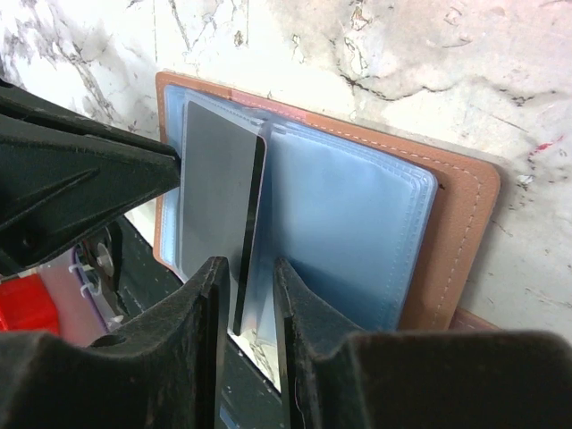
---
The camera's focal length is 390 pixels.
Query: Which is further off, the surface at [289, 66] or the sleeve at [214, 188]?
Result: The sleeve at [214, 188].
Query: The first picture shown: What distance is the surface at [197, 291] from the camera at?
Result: 10.3 cm.
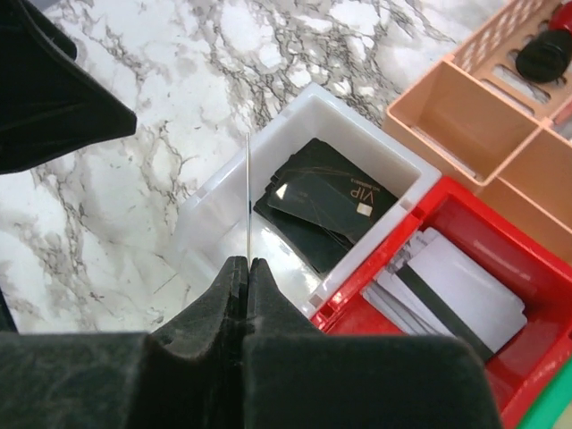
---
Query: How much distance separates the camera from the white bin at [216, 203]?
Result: 29.3 cm.
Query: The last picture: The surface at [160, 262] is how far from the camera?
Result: 34.5 cm.
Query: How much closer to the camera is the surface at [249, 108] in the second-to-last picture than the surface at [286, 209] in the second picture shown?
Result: 17.2 cm.
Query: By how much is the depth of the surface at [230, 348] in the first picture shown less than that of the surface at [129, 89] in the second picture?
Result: 19.7 cm.
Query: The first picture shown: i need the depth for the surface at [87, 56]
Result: 25.2 cm.
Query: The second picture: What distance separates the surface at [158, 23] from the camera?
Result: 44.2 cm.
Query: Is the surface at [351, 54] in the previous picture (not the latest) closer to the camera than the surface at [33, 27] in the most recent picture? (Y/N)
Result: Y.
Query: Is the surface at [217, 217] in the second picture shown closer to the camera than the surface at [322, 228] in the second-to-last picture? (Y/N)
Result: N.
